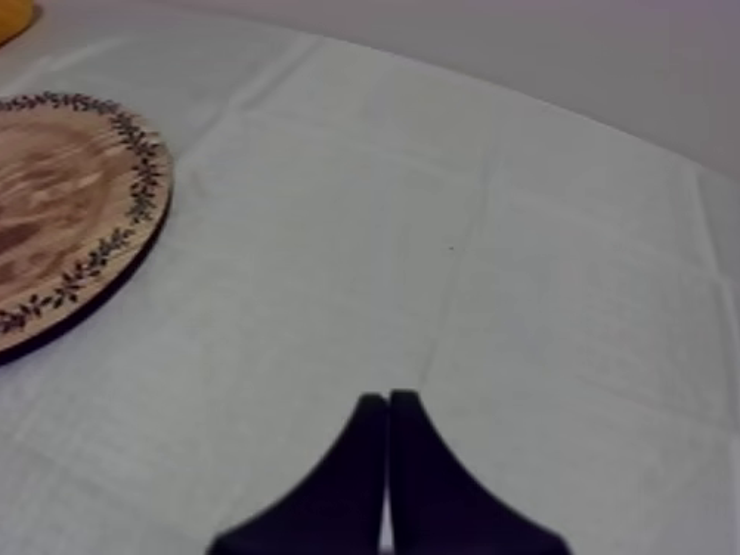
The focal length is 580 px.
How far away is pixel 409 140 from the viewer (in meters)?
0.49

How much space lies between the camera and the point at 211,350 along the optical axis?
30.9cm

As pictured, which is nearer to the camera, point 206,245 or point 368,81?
point 206,245

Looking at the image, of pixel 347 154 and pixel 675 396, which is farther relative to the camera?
pixel 347 154

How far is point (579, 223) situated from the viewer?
449 millimetres

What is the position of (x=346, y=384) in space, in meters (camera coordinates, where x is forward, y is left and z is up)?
(0.309, 0.013, -0.058)

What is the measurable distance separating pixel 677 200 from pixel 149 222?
0.47 metres

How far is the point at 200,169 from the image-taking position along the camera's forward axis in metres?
0.42

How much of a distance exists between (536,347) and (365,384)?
0.379 ft

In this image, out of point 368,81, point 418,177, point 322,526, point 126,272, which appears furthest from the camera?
point 368,81

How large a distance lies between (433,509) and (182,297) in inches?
11.35

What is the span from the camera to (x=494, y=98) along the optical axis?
1.878 ft

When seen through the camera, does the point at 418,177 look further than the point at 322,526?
Yes

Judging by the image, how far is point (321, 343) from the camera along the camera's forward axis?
325 mm

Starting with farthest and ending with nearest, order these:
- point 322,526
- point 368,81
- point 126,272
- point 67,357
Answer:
point 368,81 → point 126,272 → point 67,357 → point 322,526

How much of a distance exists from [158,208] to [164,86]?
187mm

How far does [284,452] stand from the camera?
0.899ft

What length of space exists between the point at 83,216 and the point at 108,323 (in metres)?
0.09

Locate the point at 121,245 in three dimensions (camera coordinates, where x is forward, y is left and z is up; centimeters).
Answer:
(33.7, 15.6, 2.0)

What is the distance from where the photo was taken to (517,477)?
0.933 feet

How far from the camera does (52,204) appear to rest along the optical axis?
356 millimetres

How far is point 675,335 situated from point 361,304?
0.23m

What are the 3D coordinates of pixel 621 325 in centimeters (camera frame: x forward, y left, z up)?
(37.6, -17.6, -3.4)
